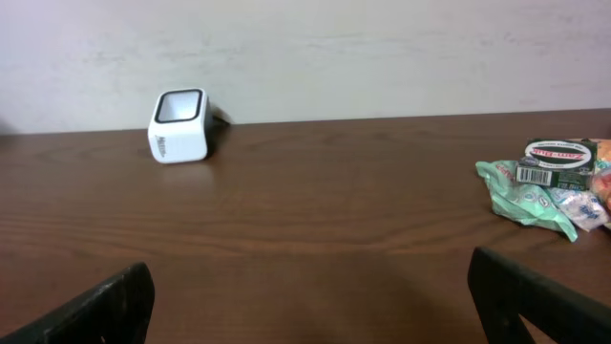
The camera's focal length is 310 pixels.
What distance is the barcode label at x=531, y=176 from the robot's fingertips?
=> 34.9 cm
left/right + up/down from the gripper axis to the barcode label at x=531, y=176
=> right by 24.8 cm, down by 7.4 cm
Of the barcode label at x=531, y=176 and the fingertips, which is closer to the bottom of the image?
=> the fingertips
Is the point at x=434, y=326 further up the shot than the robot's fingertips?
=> no
